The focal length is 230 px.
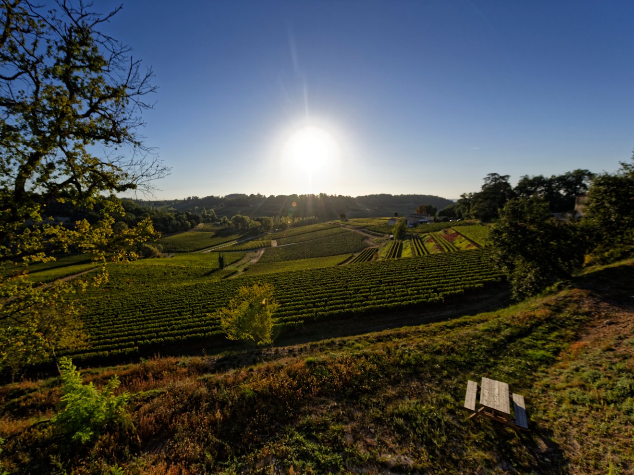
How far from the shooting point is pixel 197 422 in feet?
22.8

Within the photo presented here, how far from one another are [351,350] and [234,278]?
38143 mm

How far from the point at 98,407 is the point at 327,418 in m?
6.67

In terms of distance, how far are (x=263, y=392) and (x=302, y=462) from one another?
2.80m

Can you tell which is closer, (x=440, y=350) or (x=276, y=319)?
(x=440, y=350)

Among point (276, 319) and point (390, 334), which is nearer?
point (390, 334)

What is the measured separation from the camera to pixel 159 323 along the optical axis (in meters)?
25.8

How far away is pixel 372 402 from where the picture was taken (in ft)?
25.6

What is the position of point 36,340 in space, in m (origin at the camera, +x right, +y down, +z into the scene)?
(-11.52, 4.26, 9.29)

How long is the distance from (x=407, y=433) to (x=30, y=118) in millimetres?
12837

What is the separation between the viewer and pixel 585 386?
7.78 meters

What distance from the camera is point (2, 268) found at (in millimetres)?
7423

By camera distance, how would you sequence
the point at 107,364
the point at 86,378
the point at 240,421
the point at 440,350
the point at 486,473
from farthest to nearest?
the point at 107,364, the point at 86,378, the point at 440,350, the point at 240,421, the point at 486,473

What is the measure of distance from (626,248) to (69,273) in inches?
3429

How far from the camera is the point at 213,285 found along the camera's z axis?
140ft

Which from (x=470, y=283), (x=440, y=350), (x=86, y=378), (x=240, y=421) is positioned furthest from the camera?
(x=470, y=283)

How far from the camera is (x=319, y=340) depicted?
69.0ft

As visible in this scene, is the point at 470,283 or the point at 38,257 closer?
the point at 38,257

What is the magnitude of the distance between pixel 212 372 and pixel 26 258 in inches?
396

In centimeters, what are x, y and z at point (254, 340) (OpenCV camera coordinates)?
(-539, 891, 1966)

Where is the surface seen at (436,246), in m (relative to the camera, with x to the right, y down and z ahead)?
(29.27, 2.45, 56.56)

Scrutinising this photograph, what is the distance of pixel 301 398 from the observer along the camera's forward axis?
8040 mm

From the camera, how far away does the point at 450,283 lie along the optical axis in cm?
2793
